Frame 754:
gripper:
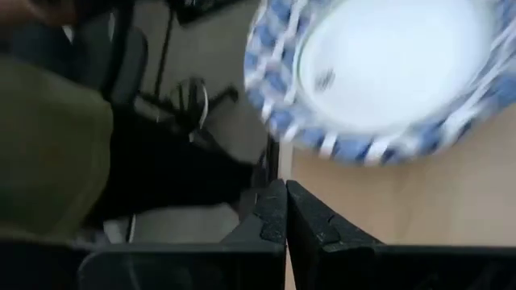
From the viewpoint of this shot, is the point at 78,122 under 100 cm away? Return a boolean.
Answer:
True
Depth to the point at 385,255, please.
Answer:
3.4 cm
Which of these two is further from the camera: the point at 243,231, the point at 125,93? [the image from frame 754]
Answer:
The point at 125,93
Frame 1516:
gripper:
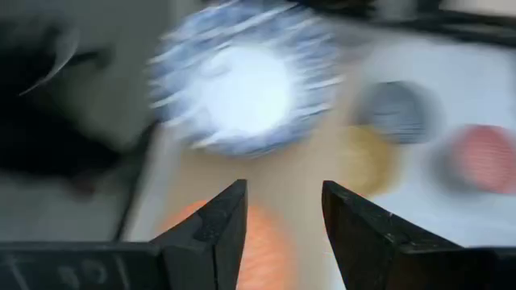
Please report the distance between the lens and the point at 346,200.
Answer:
8.1 cm
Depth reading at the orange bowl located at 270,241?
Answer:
40.6 cm
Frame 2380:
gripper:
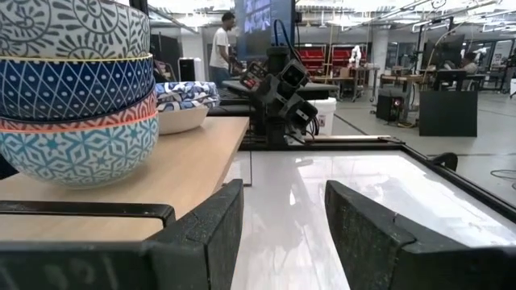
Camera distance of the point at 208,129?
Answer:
41.0 cm
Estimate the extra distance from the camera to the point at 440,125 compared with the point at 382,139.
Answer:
275.0 cm
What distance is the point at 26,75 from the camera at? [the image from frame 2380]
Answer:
14.9 cm
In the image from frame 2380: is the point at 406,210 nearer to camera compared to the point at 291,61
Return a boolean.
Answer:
True
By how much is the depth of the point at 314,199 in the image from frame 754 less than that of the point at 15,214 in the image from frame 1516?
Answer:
97.9 cm
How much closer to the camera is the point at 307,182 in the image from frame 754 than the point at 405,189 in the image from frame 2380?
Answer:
14.3 cm
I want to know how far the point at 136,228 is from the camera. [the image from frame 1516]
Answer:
40.5 cm
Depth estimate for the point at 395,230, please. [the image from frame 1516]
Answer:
6.3 cm
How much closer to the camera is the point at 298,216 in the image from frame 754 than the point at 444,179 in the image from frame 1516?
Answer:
38.9 cm
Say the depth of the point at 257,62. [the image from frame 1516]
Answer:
31.6 cm
